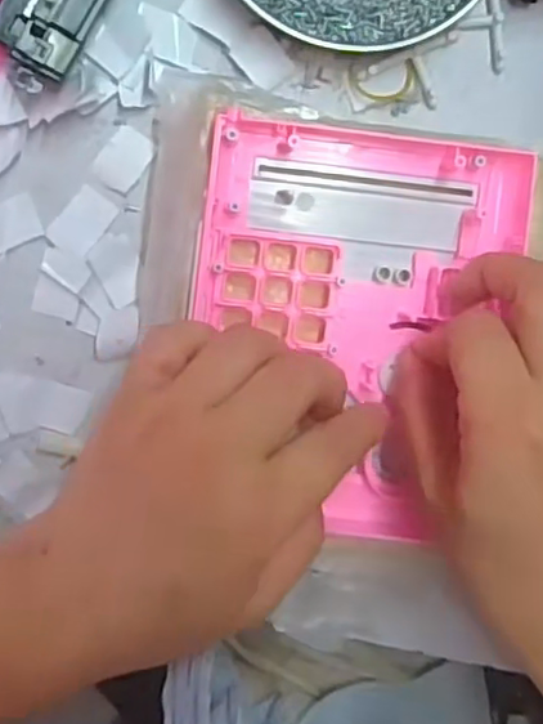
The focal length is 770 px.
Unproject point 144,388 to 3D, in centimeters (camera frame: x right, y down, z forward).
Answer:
(-4.5, 0.9, 27.8)

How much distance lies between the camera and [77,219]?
333mm

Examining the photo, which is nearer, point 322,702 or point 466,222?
point 466,222

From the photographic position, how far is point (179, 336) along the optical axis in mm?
281

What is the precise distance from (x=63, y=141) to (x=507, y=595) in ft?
0.820

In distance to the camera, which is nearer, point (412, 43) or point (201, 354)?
point (201, 354)

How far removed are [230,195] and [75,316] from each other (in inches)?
3.67

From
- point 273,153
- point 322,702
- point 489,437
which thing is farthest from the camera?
point 322,702

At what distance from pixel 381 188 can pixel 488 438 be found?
4.54 inches

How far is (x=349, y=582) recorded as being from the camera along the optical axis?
34.1 centimetres

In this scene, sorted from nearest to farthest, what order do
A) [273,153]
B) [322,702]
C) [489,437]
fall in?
[489,437], [273,153], [322,702]

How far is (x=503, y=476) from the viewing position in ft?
0.862

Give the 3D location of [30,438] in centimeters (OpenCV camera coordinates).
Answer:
(-10.9, 3.3, 35.0)

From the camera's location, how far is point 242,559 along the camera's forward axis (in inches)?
10.26

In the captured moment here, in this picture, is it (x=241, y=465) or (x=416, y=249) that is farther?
(x=416, y=249)

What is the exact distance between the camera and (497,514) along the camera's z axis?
26.7cm

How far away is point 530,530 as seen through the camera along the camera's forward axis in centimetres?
26.5

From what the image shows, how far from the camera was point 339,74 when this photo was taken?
335mm

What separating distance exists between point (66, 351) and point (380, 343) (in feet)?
0.458

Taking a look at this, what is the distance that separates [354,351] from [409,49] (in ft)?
0.448

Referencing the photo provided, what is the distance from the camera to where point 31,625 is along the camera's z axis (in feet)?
0.891

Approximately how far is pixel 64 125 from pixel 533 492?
23.9 cm

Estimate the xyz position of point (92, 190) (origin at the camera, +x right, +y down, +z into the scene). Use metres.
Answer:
(-0.080, -0.077, 0.333)
